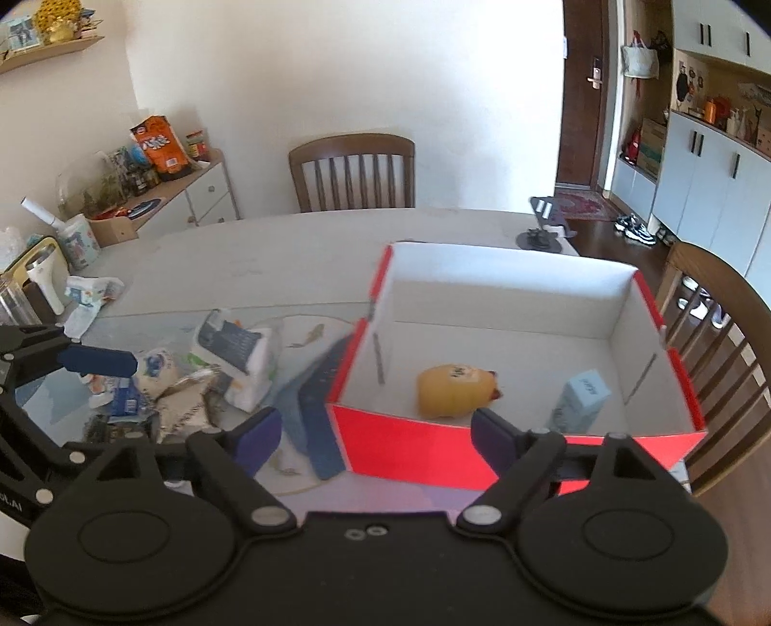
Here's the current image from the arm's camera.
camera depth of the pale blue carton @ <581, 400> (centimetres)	24.9
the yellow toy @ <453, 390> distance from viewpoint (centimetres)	30.4
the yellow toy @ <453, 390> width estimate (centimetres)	5.0
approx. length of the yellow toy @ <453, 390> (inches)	3.0
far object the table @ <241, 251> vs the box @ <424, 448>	table
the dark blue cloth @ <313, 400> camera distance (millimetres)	365
